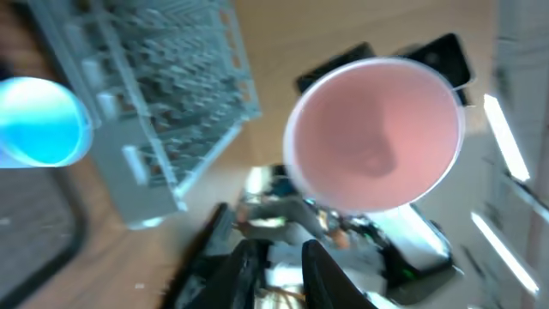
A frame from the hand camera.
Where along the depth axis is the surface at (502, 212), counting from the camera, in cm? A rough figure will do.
289 centimetres.

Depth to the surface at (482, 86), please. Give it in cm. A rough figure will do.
83 centimetres.

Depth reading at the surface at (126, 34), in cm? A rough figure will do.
46 centimetres.

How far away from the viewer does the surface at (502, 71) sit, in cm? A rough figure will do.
228 centimetres.

